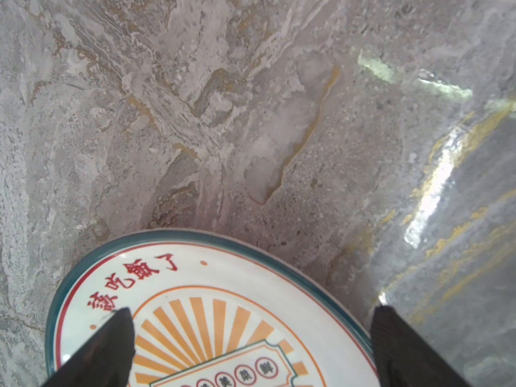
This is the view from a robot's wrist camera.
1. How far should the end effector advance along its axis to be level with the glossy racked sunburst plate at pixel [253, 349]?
Approximately 2.8 cm.
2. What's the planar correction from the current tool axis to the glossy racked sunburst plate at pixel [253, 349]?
0.1 cm to the right and 5.7 cm down.
